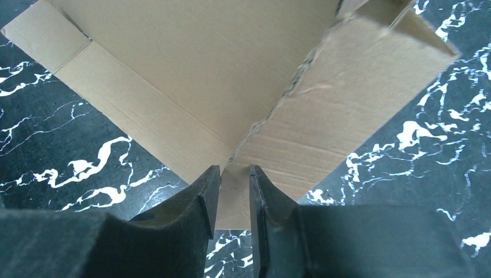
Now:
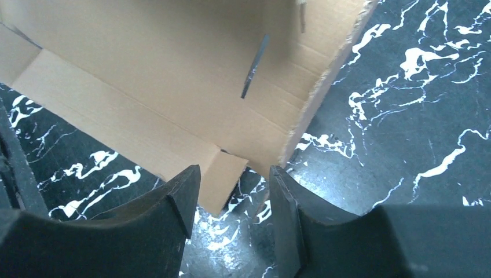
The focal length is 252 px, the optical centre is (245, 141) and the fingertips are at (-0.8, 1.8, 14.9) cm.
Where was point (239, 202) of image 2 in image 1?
[227, 243]
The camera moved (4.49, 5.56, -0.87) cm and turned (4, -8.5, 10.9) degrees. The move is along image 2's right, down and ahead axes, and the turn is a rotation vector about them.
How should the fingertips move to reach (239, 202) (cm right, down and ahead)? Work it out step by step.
In image 1: (227, 243)
Lens distortion: small
Corrected for the turn = (227, 243) rotated by (-4, 8.5, -10.9) degrees = (286, 263)
Disparity in y = 263 - 202 = 61 px
Pixels from centre = 263 - 141 = 122 px
Depth = (focal length * move down - pixels from centre * move ahead) / disparity = (252 * 5.56 - 122 * (-0.87)) / 61 = (1401.12 - (-106.14)) / 61 = 1507.26 / 61 = 24.7 cm
Right of the camera = (x - centre x) * depth / focal length = (239 - 245) * 24.7 / 252 = -0.6 cm
Down from the camera = (y - centre y) * depth / focal length = (202 - 141) * 24.7 / 252 = 6.0 cm
Offset = (right, down, depth) - fingertips = (-0.6, 6.0, 24.7) - (-0.8, 1.8, 14.9) = (0.2, 4.2, 9.8) cm
Would the fingertips close on that exact spot? no
